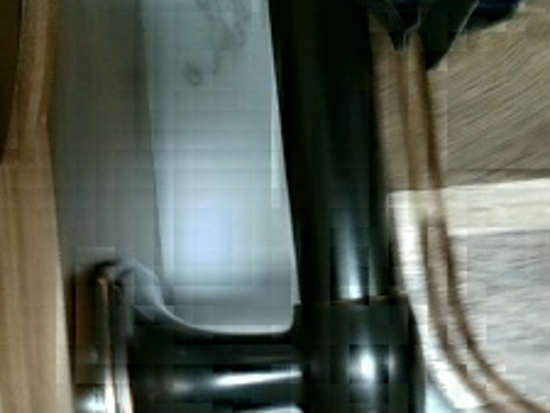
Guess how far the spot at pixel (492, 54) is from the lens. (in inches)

8.7in

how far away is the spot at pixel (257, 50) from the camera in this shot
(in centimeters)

23.9cm

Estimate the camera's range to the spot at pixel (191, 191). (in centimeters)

24.1cm

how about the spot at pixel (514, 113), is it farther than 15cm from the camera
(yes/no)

yes

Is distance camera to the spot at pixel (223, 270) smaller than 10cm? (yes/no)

no

